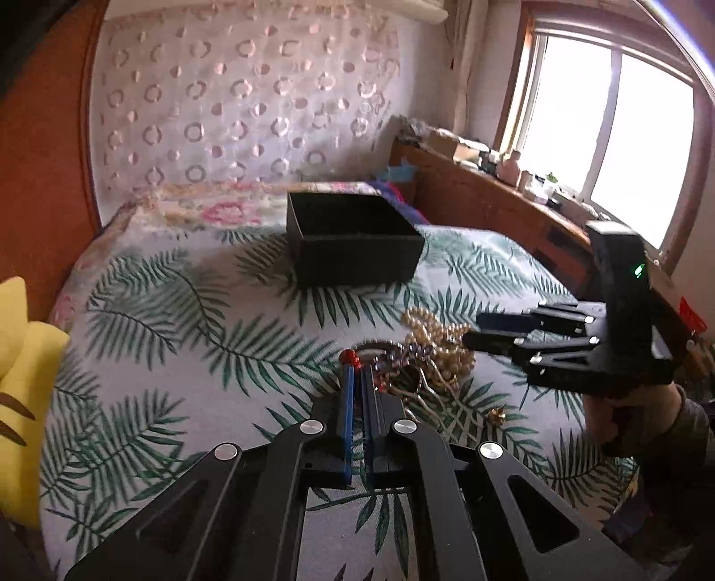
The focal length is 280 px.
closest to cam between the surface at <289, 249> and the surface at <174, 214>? The surface at <289, 249>
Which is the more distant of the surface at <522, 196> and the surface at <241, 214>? The surface at <522, 196>
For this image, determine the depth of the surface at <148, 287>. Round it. About 23 cm
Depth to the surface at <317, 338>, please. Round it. About 22 cm
